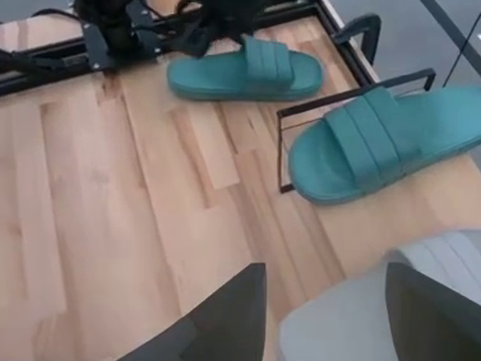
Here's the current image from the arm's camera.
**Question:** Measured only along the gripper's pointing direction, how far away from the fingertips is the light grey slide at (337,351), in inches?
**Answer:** approx. 7.4 inches

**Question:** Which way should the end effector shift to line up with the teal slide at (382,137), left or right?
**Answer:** right

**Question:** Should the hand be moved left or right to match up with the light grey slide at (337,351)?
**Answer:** right

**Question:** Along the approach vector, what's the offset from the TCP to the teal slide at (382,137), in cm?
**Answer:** approx. 31.9 centimeters

